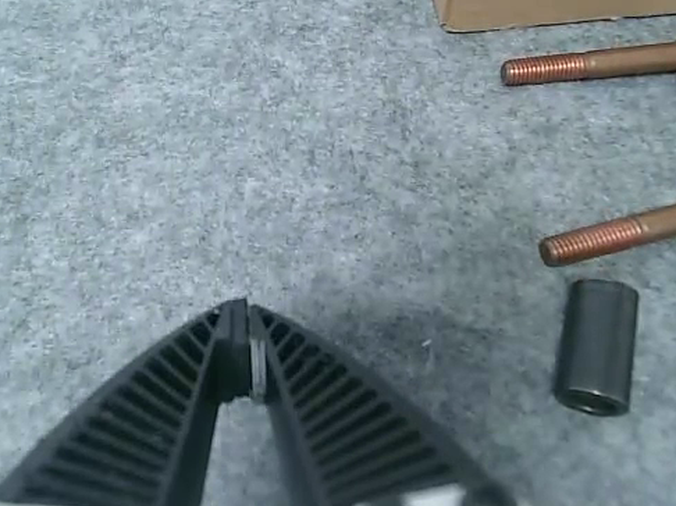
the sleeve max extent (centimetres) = 3.6
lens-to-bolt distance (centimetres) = 22.3
